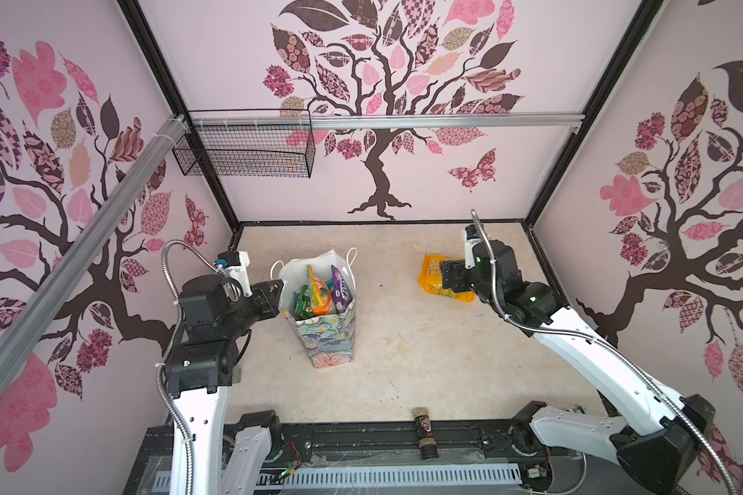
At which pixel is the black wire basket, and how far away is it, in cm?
(224, 141), 95.6 cm
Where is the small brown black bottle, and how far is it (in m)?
(423, 420), 0.757 m
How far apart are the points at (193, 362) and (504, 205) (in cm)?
119.0
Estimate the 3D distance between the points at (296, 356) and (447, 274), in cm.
49.8
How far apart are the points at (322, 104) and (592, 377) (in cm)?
90.5
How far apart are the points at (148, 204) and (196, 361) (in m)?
0.545
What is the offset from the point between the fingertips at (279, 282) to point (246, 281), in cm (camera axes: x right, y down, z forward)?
-3.0, -1.4, -10.4
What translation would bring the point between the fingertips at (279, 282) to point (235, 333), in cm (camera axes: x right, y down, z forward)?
-2.8, 6.9, -15.7
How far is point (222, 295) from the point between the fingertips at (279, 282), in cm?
19.5
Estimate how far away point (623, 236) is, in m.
0.833
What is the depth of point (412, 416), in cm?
78.9
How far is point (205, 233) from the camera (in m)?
1.059
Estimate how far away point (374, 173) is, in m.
1.123
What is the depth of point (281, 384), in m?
0.849
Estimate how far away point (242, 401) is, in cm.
81.8
